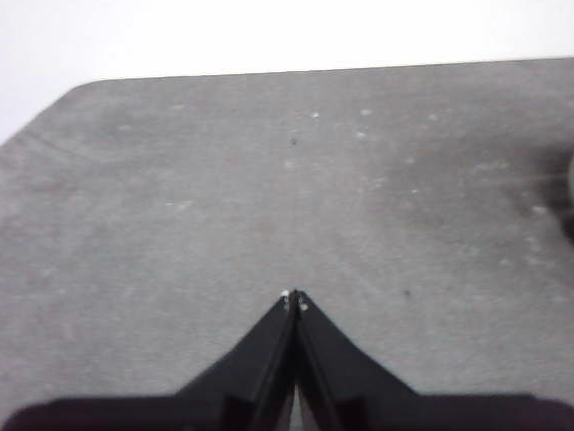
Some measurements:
point (65, 148) depth (from camera) ... 532 millimetres
farther target (point (570, 238), point (197, 16)) ... point (197, 16)
point (515, 159) depth value ... 463 millimetres
point (123, 84) depth estimate ... 737 millimetres
viewer distance to point (85, 333) ... 292 millimetres
